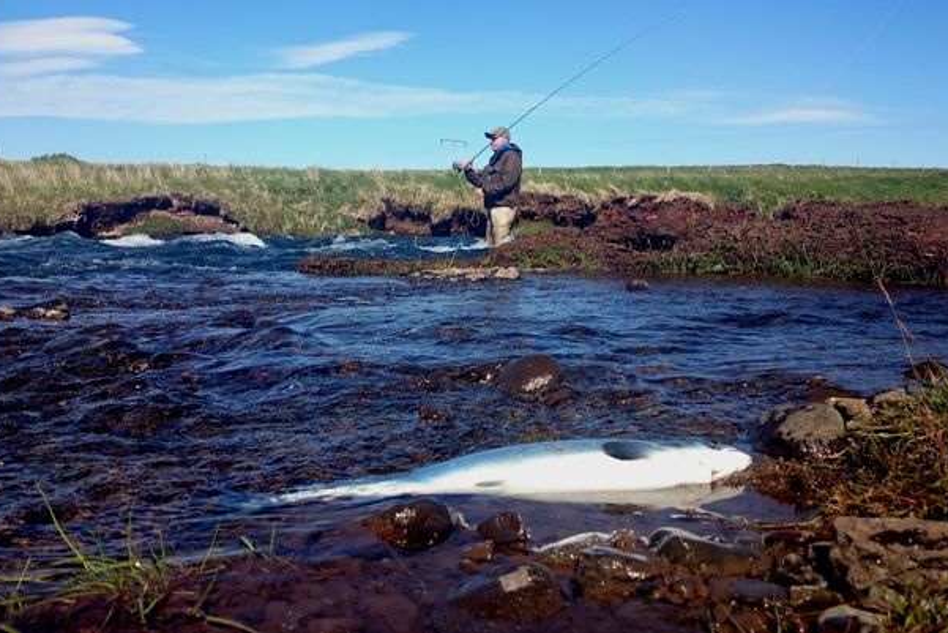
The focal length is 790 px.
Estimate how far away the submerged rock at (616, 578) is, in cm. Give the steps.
Edges: (574, 575), (659, 575)
True size ~ 32.4 cm
Size in the image = 659 - 574 = 85 px
Depth = focal length * true size / size in the image = 790 * 32.4 / 85 = 301.1 cm
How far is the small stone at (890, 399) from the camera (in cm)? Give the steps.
Edges: (870, 403), (909, 394)
True size ~ 21.6 cm
Size in the image = sqrt((909 - 870)**2 + (403 - 394)**2) = 40 px
Depth = focal length * true size / size in the image = 790 * 21.6 / 40 = 426.6 cm
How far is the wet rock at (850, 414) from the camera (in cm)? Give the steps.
Edges: (826, 401), (867, 402)
True size ~ 23.2 cm
Size in the image = sqrt((867 - 826)**2 + (402 - 401)**2) = 41 px
Depth = focal length * true size / size in the image = 790 * 23.2 / 41 = 447.0 cm
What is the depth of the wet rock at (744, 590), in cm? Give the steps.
Edges: (709, 587), (788, 592)
True size ~ 28.4 cm
Size in the image = sqrt((788 - 709)**2 + (592 - 587)**2) = 79 px
Depth = focal length * true size / size in the image = 790 * 28.4 / 79 = 284.0 cm
